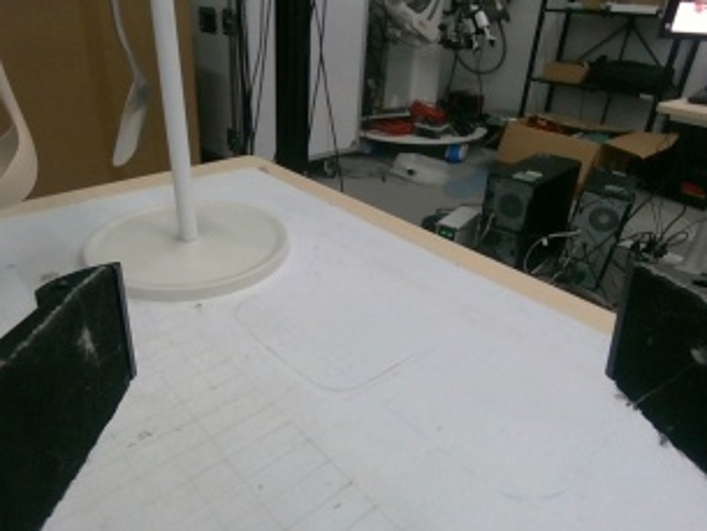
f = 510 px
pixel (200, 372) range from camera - 36 cm
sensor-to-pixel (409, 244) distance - 56 cm
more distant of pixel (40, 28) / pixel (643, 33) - pixel (643, 33)
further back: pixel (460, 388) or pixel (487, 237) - pixel (487, 237)
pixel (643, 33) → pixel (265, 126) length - 220 cm
